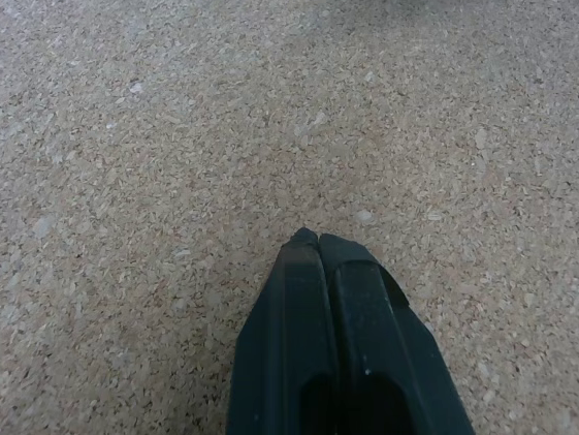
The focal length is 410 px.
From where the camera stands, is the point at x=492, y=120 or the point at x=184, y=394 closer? The point at x=184, y=394.
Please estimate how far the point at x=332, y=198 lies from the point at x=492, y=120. 61 mm.
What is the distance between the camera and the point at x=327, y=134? 126 mm.
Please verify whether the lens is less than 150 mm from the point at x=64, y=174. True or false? True.
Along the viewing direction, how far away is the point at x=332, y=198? 115 mm.
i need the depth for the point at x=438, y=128 128 mm.
